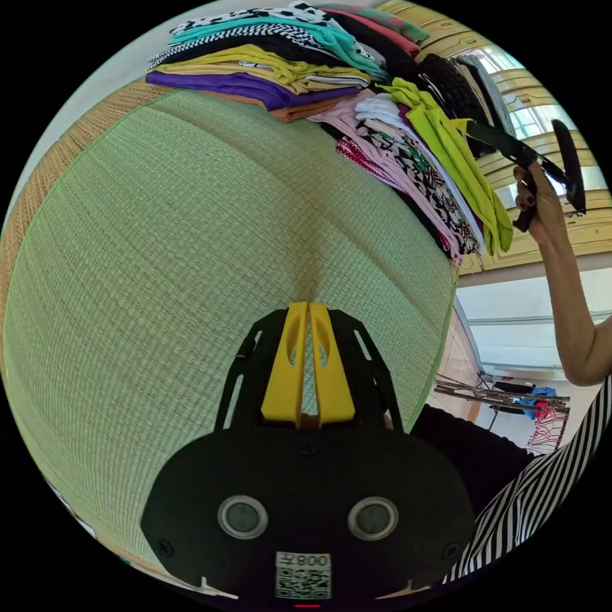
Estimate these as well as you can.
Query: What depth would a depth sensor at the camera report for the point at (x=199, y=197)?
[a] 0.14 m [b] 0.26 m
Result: [a]
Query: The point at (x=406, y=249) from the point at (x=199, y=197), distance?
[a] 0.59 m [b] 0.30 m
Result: [b]
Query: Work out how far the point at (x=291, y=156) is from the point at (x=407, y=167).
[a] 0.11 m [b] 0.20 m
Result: [b]
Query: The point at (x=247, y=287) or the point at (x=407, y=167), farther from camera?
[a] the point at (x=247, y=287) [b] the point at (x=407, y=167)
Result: [b]
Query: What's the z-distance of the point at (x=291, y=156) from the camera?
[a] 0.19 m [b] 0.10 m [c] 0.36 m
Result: [a]
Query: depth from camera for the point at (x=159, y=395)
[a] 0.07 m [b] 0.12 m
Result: [b]
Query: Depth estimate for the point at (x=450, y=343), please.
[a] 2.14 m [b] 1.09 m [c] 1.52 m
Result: [c]
